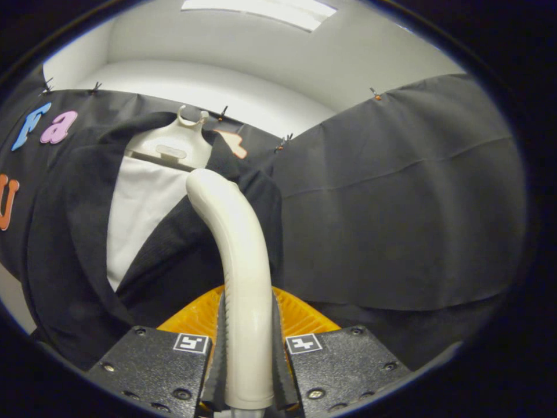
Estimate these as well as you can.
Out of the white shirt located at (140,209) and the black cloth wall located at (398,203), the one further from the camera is the black cloth wall.
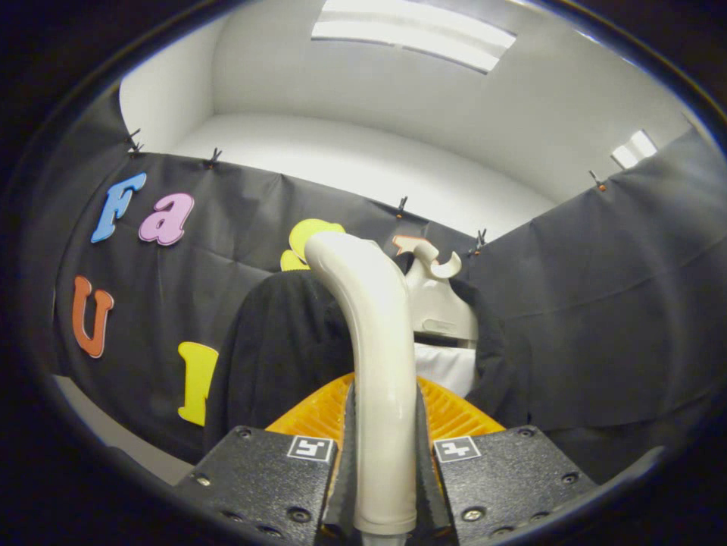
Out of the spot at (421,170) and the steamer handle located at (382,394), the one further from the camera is the spot at (421,170).
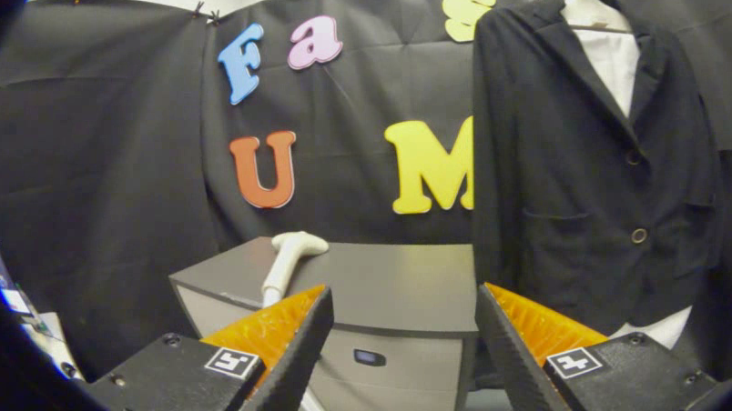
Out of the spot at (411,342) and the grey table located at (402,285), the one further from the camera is the grey table located at (402,285).
